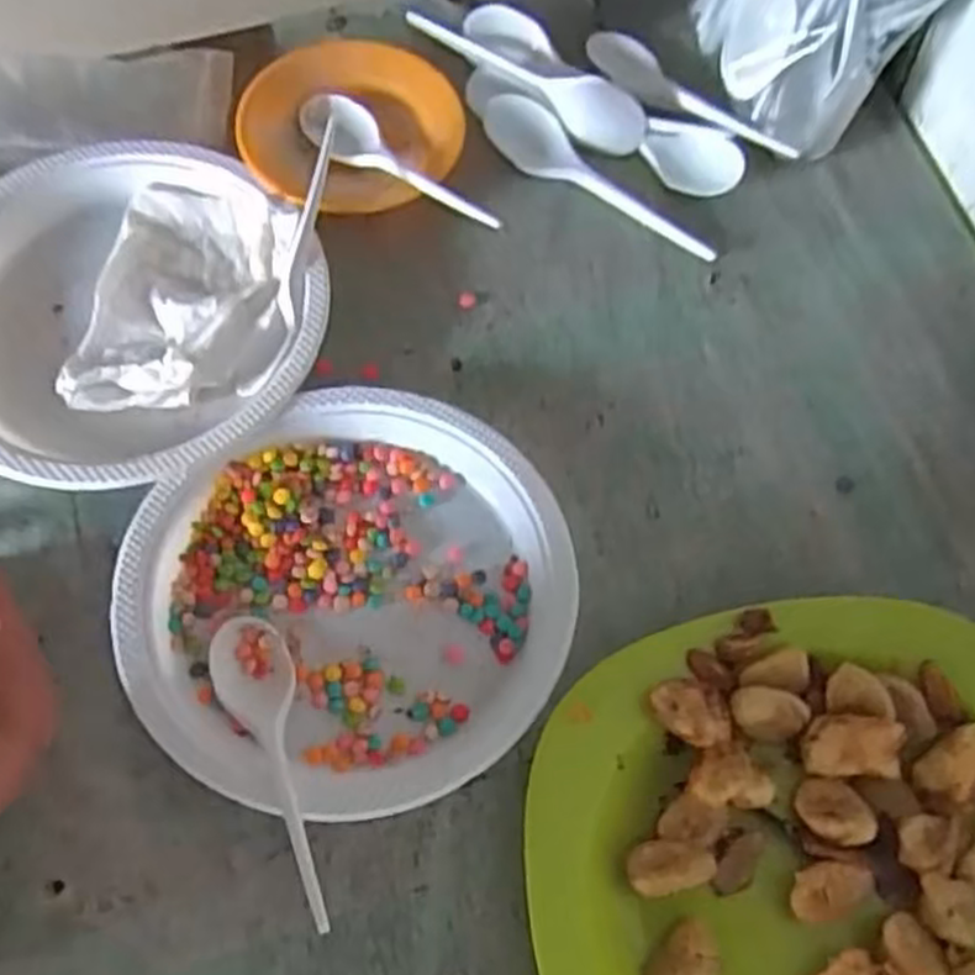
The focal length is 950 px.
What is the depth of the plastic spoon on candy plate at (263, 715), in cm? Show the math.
Edges: (270, 623), (316, 932)
Actual size across the line of sight ≈ 13.6 cm
Size in pixels = sqrt((316 - 270)^2 + (932 - 623)^2) = 312 px
Distance = focal length * actual size / size in pixels = 950 * 13.6 / 312 = 41.4 cm
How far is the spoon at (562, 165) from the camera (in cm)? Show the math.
Edges: (497, 93), (704, 263)
Actual size across the line of sight ≈ 15.2 cm
Size in pixels = sqrt((704 - 497)^2 + (263 - 93)^2) = 268 px
Distance = focal length * actual size / size in pixels = 950 * 15.2 / 268 = 53.9 cm
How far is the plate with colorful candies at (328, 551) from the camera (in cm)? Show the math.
Edges: (110, 598), (581, 598)
Actual size across the line of sight ≈ 22.1 cm
Size in pixels = 581 - 110 = 471 px
Distance = focal length * actual size / size in pixels = 950 * 22.1 / 471 = 44.6 cm
